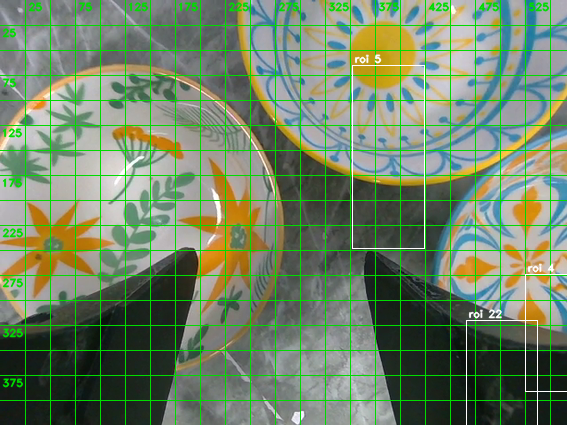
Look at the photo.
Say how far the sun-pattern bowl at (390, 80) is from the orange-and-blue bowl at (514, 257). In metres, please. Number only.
0.106
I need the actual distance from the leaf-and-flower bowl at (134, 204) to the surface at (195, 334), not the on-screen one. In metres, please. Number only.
0.077
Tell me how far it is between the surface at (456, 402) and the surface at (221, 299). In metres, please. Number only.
0.109
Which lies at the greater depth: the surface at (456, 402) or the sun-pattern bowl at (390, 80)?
sun-pattern bowl at (390, 80)
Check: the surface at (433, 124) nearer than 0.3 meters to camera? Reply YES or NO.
YES
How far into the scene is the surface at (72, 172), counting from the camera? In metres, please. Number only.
0.160
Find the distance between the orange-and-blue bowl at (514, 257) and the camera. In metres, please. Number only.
0.170
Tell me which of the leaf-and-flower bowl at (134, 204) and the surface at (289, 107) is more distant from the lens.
leaf-and-flower bowl at (134, 204)
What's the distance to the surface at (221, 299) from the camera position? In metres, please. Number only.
0.157
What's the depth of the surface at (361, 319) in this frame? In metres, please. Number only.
0.188
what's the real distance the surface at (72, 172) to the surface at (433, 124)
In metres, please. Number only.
0.169
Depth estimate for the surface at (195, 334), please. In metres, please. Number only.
0.149
